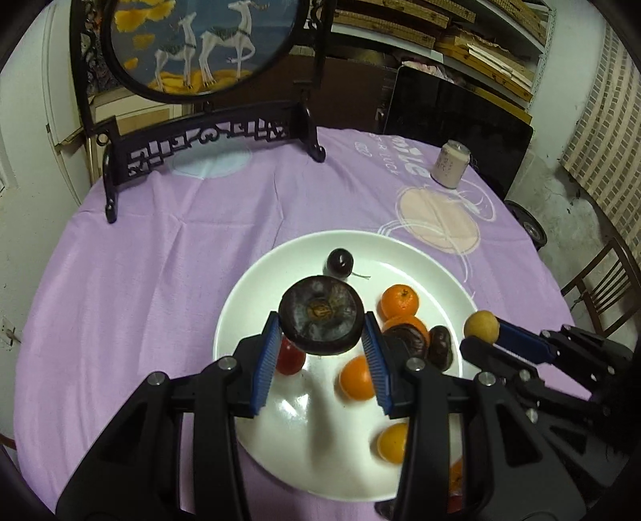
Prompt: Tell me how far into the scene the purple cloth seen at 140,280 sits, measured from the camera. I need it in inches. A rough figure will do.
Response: 9

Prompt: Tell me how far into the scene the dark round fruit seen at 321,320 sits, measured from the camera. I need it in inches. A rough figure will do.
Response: 4

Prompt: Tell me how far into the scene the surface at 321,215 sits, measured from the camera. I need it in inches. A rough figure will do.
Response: 13

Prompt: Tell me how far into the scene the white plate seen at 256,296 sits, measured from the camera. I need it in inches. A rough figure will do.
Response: 8

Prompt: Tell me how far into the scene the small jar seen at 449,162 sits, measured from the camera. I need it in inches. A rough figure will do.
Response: 16

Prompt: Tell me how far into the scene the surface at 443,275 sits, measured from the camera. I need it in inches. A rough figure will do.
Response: 10

